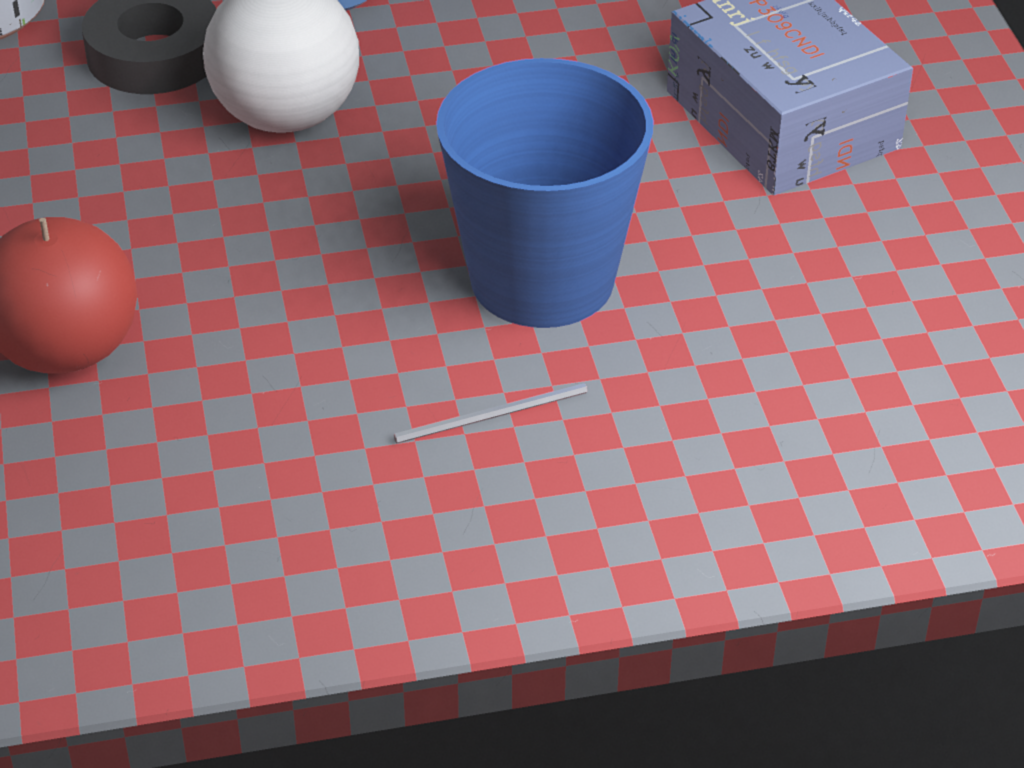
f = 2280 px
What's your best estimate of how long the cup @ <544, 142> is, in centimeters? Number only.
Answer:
11.2
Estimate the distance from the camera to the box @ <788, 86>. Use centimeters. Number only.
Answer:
102.0
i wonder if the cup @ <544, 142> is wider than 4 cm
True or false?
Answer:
True.
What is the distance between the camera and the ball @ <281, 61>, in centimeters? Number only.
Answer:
102.1
